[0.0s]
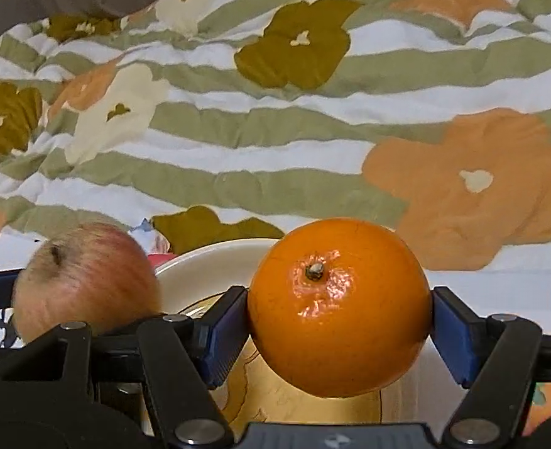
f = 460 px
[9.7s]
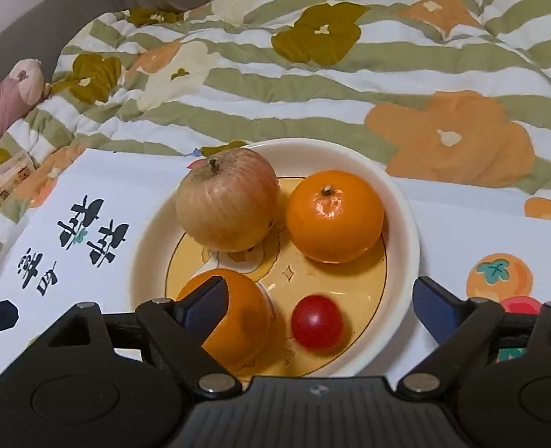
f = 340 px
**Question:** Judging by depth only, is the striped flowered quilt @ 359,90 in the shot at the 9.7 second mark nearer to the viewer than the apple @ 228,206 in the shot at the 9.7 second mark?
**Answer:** No

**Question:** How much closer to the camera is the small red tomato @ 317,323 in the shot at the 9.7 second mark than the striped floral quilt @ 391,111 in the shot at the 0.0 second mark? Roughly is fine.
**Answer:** 18 inches

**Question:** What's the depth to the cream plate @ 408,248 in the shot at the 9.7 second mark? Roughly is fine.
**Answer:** 7 inches

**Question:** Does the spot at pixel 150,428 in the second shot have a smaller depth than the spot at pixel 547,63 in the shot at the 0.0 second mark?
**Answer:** Yes

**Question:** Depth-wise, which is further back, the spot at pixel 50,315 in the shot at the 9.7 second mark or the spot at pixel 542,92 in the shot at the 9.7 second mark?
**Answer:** The spot at pixel 542,92 in the shot at the 9.7 second mark

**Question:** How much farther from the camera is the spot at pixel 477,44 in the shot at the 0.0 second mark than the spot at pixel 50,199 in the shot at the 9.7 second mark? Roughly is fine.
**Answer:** 9 inches

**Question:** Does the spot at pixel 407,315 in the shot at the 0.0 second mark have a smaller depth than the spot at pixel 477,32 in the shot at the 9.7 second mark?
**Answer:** Yes

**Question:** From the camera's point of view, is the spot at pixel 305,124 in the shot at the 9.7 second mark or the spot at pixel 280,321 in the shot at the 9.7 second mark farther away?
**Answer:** The spot at pixel 305,124 in the shot at the 9.7 second mark

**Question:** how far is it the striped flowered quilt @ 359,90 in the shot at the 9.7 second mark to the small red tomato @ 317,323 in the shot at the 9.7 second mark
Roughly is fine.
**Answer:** 22 inches

